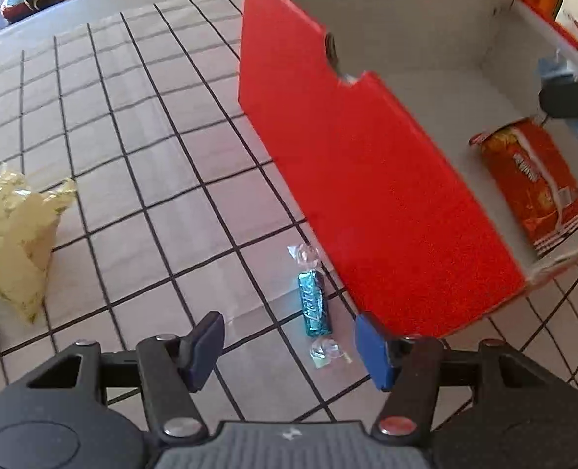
Between the pale yellow snack bag @ (15, 239) and point (419, 362), the object deeper in the scene is the pale yellow snack bag @ (15, 239).
Measured point to point, the orange snack packet @ (535, 180) and the teal wrapped candy @ (314, 305) are 182 mm apart.
The teal wrapped candy @ (314, 305) is at a depth of 181 mm.
From the red cardboard box @ (344, 161) to the pale yellow snack bag @ (15, 239) it is 165 mm.
